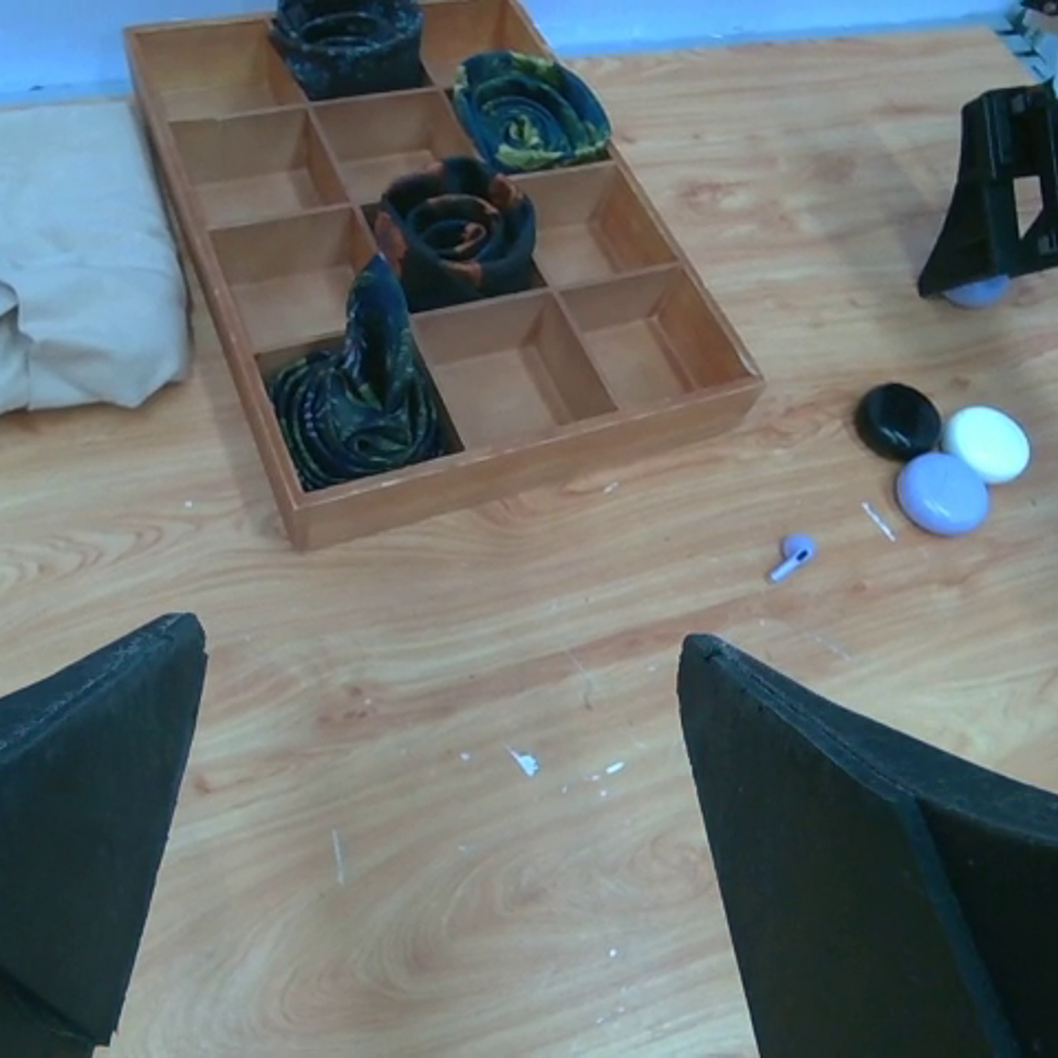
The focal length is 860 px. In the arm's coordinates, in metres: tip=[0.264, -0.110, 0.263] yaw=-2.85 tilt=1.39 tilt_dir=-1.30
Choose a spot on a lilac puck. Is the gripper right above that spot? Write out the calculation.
Lilac puck: at (942, 494)
Spot straight below the gripper: (364, 868)
Error right in the picture ≈ 0.306 m
Error up in the picture ≈ 0.202 m
Picture right, in the arm's axes = (cos(yaw), sin(yaw)) = (cos(-2.85), sin(-2.85)) = (-0.958, -0.287)
Picture up, in the arm's axes = (-sin(yaw), cos(yaw)) = (0.287, -0.958)
Move = error right × picture right + error up × picture up = 0.306 × (-0.958, -0.287) + 0.202 × (0.287, -0.958) = (-0.235, -0.281) m
Goal = tip + move = (0.264, -0.110) + (-0.235, -0.281) = (0.029, -0.391) m
Distance to move = √((-0.235)² + (-0.281)²) = 0.366 m
Lined up (within 0.02 m)? 0.366 ≥ 0.02, so no
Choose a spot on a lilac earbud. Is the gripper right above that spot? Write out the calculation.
Lilac earbud: at (801, 549)
Spot straight below the gripper: (364, 868)
Error right in the picture ≈ 0.220 m
Error up in the picture ≈ 0.165 m
Picture right, in the arm's axes = (cos(yaw), sin(yaw)) = (cos(-2.85), sin(-2.85)) = (-0.958, -0.287)
Picture up, in the arm's axes = (-sin(yaw), cos(yaw)) = (0.287, -0.958)
Move = error right × picture right + error up × picture up = 0.220 × (-0.958, -0.287) + 0.165 × (0.287, -0.958) = (-0.163, -0.221) m
Goal = tip + move = (0.264, -0.110) + (-0.163, -0.221) = (0.101, -0.331) m
Distance to move = √((-0.163)² + (-0.221)²) = 0.275 m
Lined up (within 0.02 m)? 0.275 ≥ 0.02, so no
